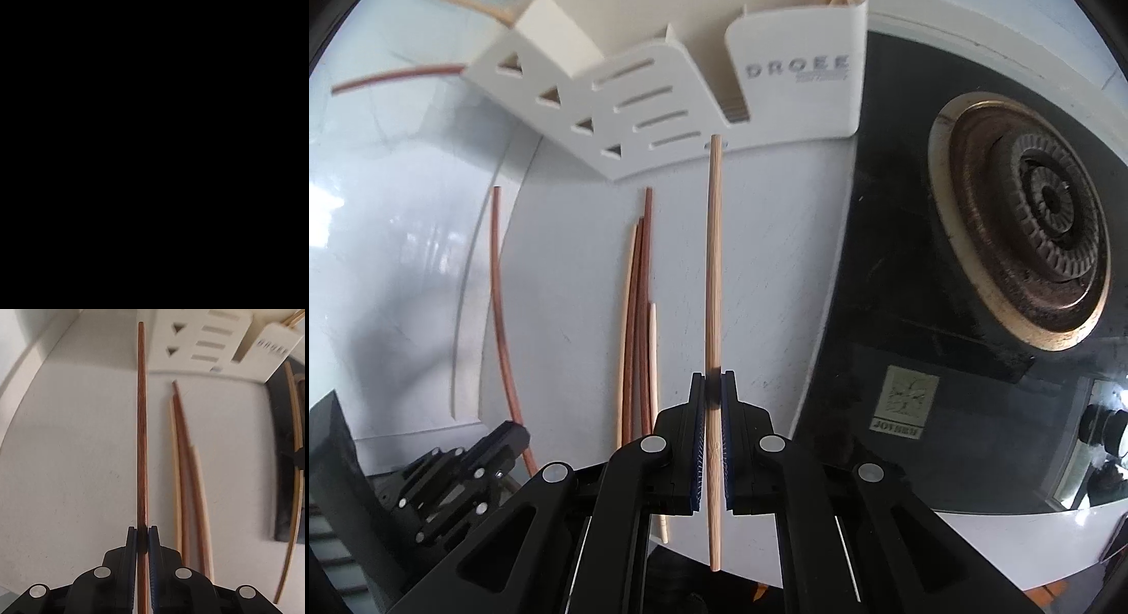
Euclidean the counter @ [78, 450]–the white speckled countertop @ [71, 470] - 0.026 m
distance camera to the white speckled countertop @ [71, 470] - 0.225 m
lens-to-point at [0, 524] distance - 0.188 m
